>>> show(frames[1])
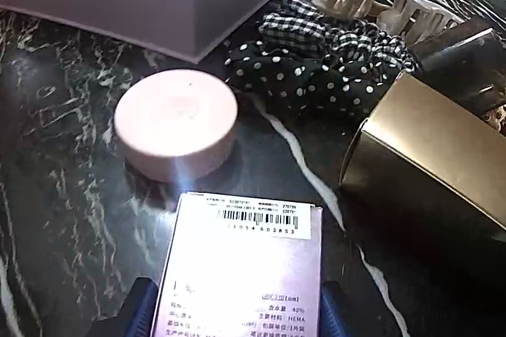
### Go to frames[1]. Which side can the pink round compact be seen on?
left

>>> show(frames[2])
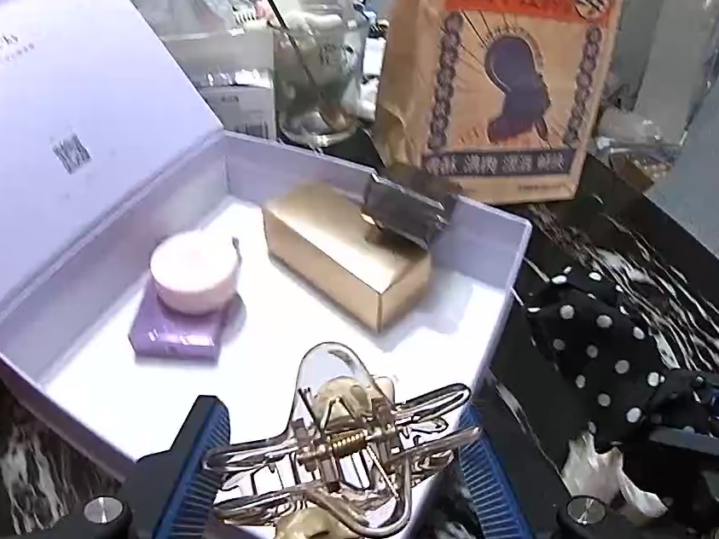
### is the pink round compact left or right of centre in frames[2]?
left

